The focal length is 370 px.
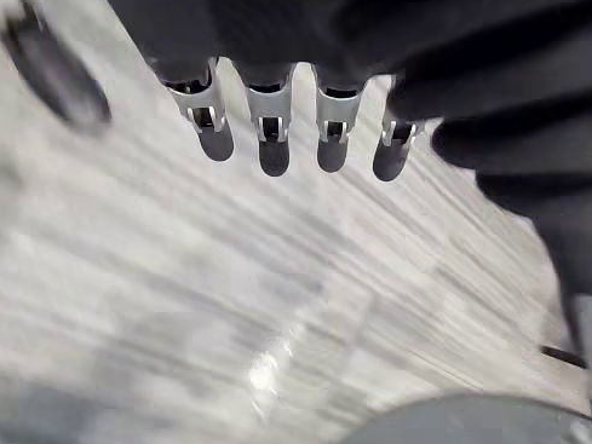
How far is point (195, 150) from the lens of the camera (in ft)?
1.836

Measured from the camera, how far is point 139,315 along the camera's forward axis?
54.9 centimetres

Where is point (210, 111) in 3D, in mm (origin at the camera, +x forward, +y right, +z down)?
(143, -32, -41)

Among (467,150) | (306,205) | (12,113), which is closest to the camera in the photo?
(467,150)

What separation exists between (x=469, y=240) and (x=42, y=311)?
78.5 cm

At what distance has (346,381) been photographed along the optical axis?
0.703 meters

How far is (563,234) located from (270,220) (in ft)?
1.832

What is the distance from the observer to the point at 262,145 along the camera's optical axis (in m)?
0.174

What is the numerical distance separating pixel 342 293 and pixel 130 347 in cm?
35.0

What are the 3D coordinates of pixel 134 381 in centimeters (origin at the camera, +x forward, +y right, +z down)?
(55.2, -22.7, 22.9)

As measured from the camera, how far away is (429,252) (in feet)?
2.502

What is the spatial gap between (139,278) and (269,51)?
52.0 centimetres

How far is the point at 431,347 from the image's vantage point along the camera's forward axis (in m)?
0.786

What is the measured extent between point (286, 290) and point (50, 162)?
1.225 feet

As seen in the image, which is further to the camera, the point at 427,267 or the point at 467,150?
the point at 427,267

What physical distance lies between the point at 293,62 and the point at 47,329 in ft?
1.823

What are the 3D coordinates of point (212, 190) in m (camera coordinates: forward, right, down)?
(0.573, -0.124, -0.047)

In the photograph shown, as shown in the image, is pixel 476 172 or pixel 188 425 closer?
pixel 476 172

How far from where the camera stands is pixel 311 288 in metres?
0.656

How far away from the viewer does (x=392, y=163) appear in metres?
0.158

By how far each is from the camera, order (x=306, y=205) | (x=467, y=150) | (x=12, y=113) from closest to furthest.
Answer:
(x=467, y=150)
(x=12, y=113)
(x=306, y=205)

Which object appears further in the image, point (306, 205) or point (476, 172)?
point (306, 205)

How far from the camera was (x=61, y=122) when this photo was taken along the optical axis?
500 mm
